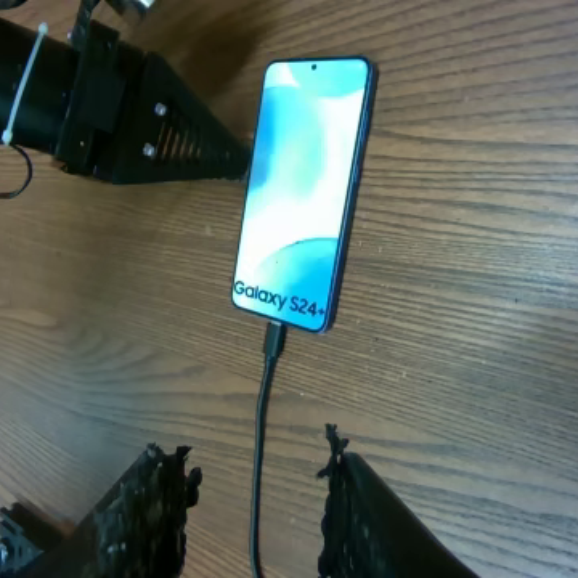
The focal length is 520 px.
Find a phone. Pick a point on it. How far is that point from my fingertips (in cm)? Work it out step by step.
Where the fingertips would meet: pixel (260, 478), depth ≈ 9.5 cm
Phone: pixel (318, 89), depth ≈ 30.2 cm
Ahead = object depth - fingertip depth = 30.2 - 9.5 = 20.7 cm
Right of the fingertips ≈ 3.3 cm
Down from the fingertips ≈ -15.0 cm
Distance = √(ahead² + right² + down²) = √(20.7² + 3.3² + (-15.0)²) = 25.8 cm
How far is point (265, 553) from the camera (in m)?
0.347
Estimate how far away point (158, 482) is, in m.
0.078
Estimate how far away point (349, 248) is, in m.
0.304
